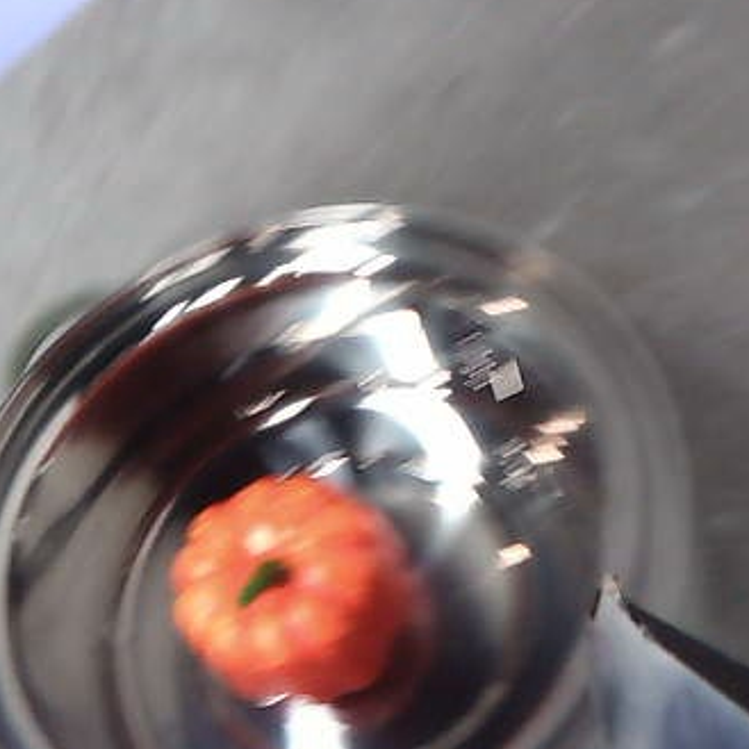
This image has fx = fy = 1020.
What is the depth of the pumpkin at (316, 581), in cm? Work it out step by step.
Real span ≈ 7.8 cm
Edges: (194, 651), (396, 537)
Span in pixels = √((396 − 194)² + (651 − 537)²) = 232 px
Distance = focal length × real span ÷ span in pixels = 1020 × 7.8 ÷ 232 = 34.3 cm
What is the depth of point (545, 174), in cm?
52.7
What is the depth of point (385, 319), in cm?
37.1
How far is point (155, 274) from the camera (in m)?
0.37
